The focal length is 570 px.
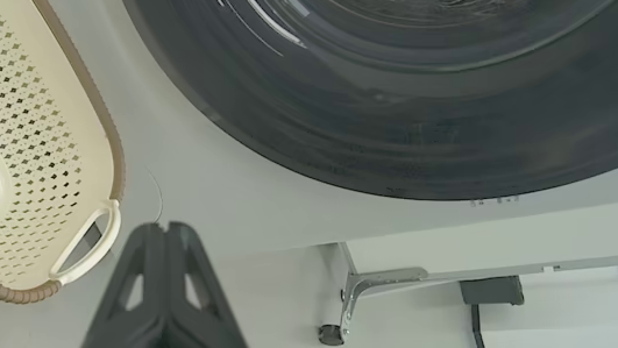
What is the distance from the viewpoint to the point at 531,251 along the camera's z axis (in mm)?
1347

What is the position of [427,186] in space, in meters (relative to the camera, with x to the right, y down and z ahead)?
(0.089, 0.010, 0.480)

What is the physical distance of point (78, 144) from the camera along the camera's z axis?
1.735 feet

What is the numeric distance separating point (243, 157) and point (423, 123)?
0.554ft

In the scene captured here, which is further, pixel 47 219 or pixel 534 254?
pixel 534 254

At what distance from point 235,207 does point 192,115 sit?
10.7 centimetres

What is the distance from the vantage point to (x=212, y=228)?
0.60 metres

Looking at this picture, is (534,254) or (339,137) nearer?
(339,137)

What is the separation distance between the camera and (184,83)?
0.47 m

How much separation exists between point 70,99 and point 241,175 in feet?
0.60

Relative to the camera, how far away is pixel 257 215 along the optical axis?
1.916ft

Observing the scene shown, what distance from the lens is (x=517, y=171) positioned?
1.519 ft

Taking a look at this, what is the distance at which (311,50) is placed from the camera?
0.49m

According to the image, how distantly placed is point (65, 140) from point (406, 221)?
1.089 feet

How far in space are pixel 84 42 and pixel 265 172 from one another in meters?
0.22

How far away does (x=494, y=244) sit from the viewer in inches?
53.21

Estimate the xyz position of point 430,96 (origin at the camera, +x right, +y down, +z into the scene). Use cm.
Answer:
(9.0, -6.0, 47.4)

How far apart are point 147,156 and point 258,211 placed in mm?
128

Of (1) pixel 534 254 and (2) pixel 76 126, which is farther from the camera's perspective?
(1) pixel 534 254

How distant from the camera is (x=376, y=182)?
0.49 meters

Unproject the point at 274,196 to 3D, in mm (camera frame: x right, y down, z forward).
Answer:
(-34, 23, 566)
